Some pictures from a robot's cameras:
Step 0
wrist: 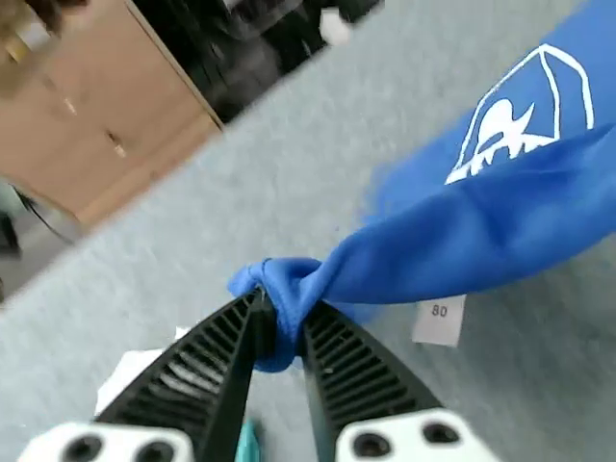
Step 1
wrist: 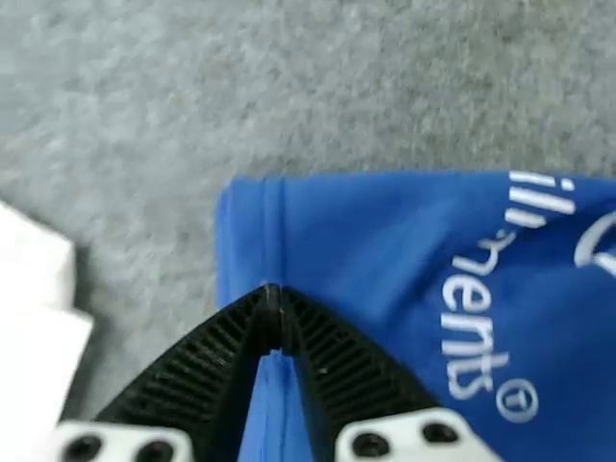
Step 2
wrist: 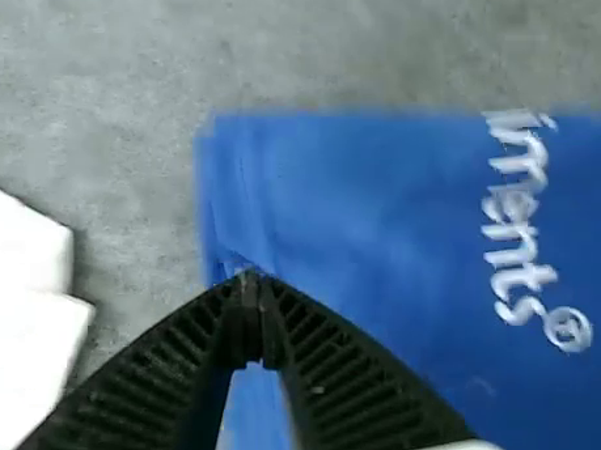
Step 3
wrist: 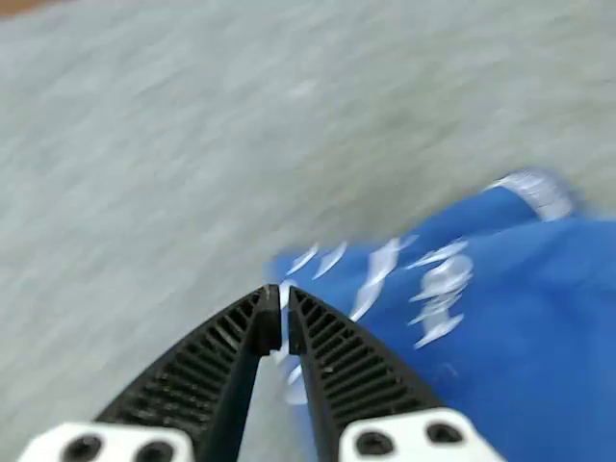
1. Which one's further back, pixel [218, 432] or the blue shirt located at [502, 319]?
blue shirt located at [502, 319]
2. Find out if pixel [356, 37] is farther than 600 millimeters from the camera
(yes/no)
no
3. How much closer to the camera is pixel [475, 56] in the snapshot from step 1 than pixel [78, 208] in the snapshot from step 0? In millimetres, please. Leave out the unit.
1225
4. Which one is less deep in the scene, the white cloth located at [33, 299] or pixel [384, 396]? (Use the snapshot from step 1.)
pixel [384, 396]
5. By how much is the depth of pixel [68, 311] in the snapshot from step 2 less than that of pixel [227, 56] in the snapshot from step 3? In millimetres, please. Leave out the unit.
83
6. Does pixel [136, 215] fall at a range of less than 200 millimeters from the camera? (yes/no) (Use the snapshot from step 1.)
yes
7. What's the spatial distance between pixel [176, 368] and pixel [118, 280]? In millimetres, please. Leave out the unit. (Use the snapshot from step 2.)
94
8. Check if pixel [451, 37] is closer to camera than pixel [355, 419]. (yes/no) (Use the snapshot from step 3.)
no
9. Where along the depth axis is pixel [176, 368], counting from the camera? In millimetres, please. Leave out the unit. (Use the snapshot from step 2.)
102
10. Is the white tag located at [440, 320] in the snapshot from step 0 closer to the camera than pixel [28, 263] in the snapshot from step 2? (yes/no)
no
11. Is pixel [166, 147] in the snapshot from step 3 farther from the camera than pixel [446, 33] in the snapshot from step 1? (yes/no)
yes
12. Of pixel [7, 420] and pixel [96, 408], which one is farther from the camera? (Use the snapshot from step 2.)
pixel [7, 420]
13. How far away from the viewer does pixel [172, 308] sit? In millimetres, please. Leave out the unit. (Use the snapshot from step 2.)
189
